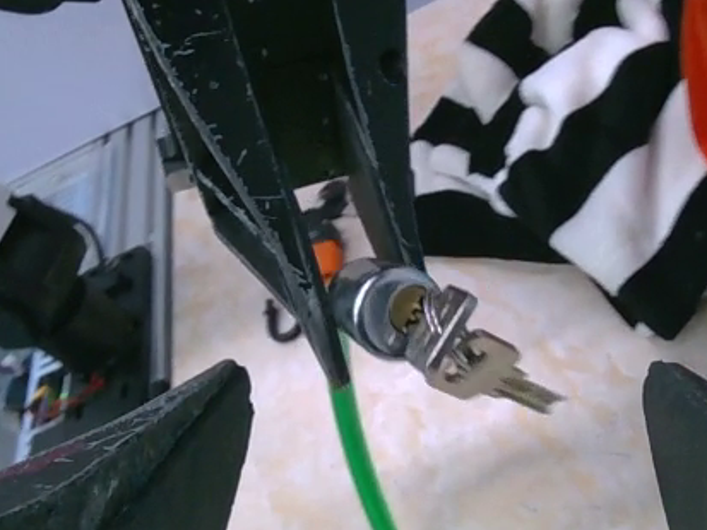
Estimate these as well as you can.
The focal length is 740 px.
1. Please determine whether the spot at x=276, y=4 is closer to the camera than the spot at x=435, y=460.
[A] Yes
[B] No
[A]
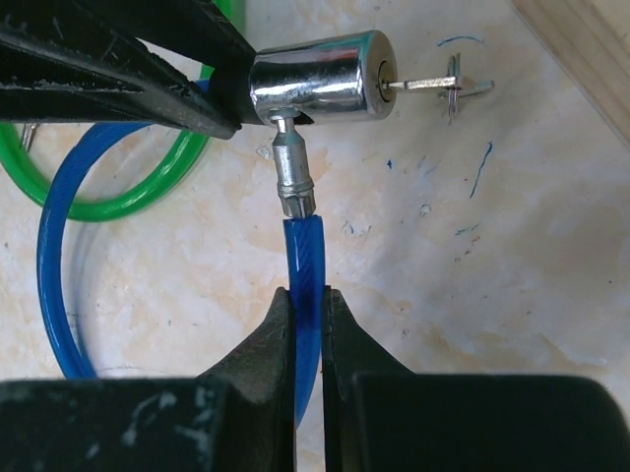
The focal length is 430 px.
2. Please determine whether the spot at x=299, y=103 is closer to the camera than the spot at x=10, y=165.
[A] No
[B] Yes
[B]
